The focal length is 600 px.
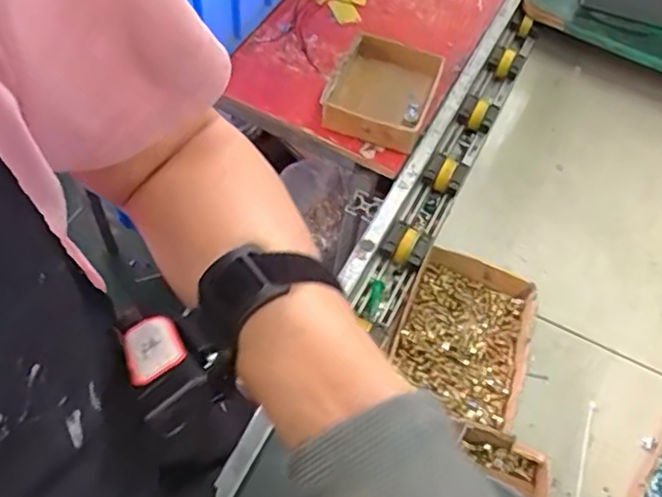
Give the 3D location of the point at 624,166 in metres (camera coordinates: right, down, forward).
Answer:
(0.483, -0.134, 0.961)

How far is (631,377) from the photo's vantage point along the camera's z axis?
747 mm

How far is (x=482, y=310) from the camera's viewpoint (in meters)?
0.766

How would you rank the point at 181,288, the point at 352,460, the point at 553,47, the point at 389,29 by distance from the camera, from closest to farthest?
the point at 352,460 < the point at 181,288 < the point at 389,29 < the point at 553,47

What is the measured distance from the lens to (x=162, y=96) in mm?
264

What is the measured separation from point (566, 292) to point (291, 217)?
601 mm

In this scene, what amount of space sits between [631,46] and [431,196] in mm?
494

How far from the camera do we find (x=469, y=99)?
3.023ft

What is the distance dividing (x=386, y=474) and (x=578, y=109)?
1015 mm

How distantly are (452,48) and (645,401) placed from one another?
61.0cm

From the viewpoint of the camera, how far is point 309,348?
10.16 inches

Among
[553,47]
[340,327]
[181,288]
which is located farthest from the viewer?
[553,47]

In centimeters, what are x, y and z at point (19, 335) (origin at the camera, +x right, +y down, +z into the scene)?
(-8.9, 2.5, 17.6)

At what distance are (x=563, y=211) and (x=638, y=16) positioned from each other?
46.4 cm

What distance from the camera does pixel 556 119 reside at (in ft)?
3.407

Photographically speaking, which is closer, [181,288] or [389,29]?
[181,288]

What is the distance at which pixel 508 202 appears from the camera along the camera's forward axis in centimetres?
90.4

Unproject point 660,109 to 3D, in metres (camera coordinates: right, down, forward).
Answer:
(0.601, -0.253, 1.060)

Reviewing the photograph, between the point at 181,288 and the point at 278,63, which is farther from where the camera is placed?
the point at 278,63

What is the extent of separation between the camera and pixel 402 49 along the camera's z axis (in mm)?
903

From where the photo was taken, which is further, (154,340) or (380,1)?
(380,1)

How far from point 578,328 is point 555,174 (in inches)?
11.08

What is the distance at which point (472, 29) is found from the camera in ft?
3.328
